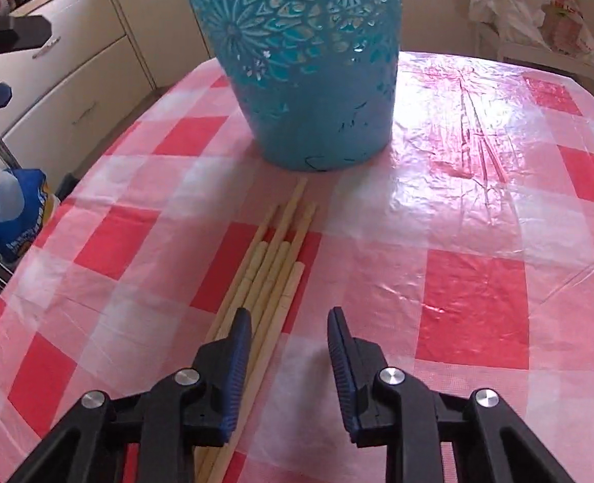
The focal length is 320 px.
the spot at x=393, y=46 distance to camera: 142 mm
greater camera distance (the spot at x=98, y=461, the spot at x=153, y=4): the spot at x=153, y=4
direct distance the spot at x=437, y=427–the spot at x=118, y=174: 280 mm
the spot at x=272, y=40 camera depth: 122 mm
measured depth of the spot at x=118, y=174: 239 mm
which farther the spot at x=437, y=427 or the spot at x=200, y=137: the spot at x=200, y=137
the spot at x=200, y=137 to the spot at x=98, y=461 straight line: 245 mm
